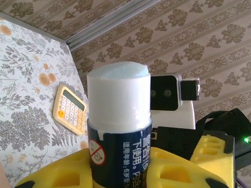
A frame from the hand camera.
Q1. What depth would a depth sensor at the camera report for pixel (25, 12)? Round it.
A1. It's roughly 54 cm from the lens.

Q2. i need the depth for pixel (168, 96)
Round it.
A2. 22 cm from the camera.

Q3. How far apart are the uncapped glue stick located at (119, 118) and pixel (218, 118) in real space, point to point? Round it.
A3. About 24 cm, straight-line.

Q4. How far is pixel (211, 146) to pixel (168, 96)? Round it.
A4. About 8 cm apart.

